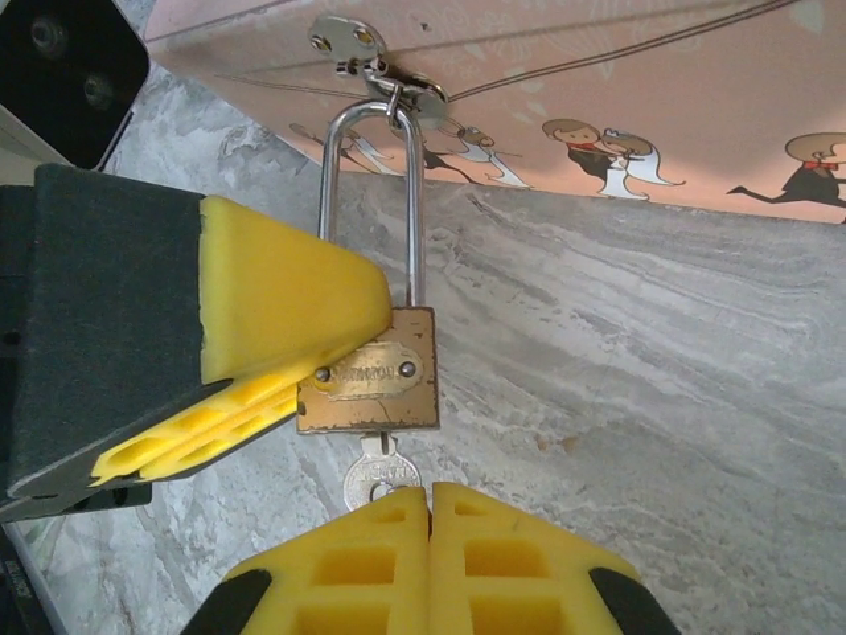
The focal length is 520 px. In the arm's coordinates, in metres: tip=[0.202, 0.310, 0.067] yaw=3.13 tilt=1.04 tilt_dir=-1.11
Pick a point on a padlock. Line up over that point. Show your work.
Padlock: pixel (380, 389)
Spot straight below the gripper: (555, 523)
Error right in the image ≈ -0.002 m
Error up in the image ≈ 0.021 m
Image right, in the arm's axes = (cos(yaw), sin(yaw)) = (cos(3.13), sin(3.13)) = (-1.000, 0.012)
Image up, in the arm's axes = (-sin(yaw), cos(yaw)) = (-0.012, -1.000)
Move = error right × image right + error up × image up = -0.002 × (-1.000, 0.012) + 0.021 × (-0.012, -1.000) = (0.002, -0.021) m
Goal = tip + move = (0.202, 0.310) + (0.002, -0.021) = (0.204, 0.289) m
Distance to move = √(0.002² + (-0.021)²) = 0.021 m
Already lined up (within 0.02 m)? 0.021 ≥ 0.02, so no
